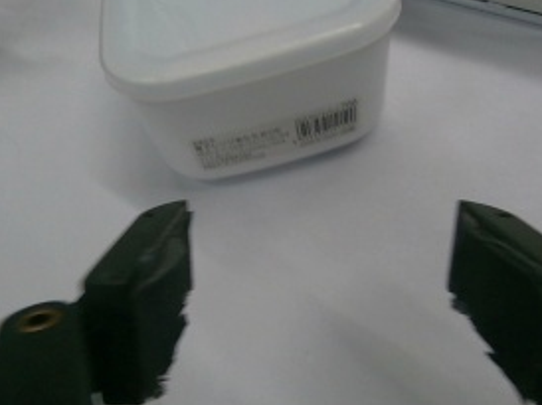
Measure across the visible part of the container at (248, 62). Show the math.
Physical size ≈ 10.2 cm
Edge pixels: (105, 74), (384, 74)
Size in pixels = 384 − 105 = 279 px
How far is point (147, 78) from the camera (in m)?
0.144
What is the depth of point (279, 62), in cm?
14.3
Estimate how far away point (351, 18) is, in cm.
14.3
